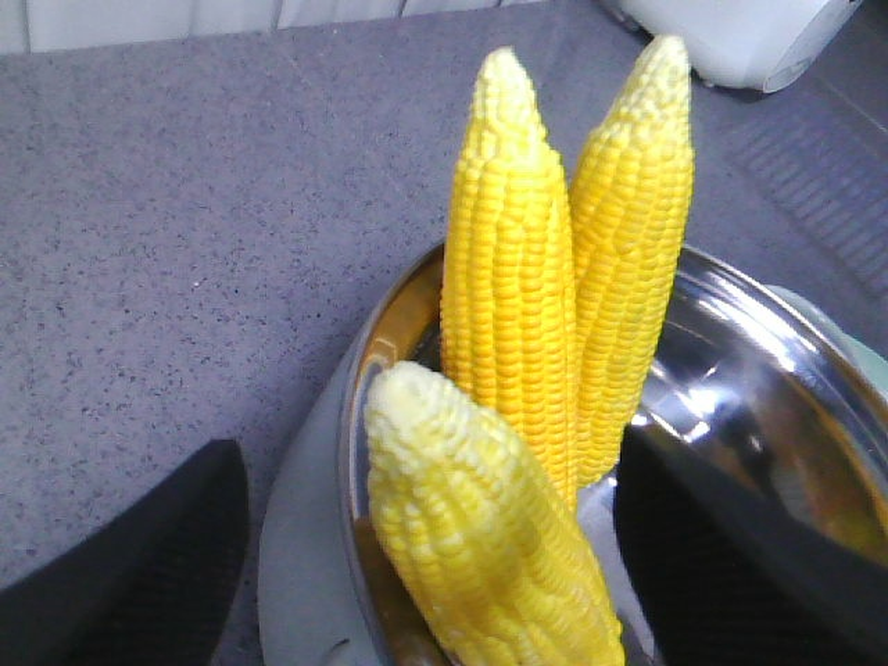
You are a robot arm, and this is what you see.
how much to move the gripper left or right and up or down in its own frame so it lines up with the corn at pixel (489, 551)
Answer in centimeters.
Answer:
1.3 right / 3.2 down
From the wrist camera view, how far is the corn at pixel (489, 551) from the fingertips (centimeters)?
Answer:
3.8
